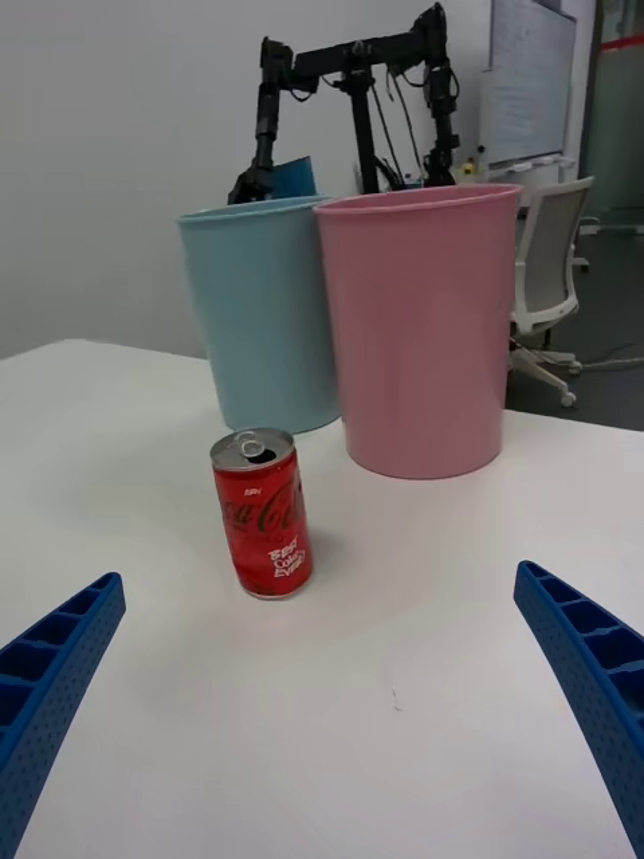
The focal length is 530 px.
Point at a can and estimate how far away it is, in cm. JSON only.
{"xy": [262, 532], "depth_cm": 32.2}
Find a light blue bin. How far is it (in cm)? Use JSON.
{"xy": [262, 313], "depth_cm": 49.8}
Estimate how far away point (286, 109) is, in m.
2.07
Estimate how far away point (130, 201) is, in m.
1.62
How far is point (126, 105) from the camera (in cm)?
155.9
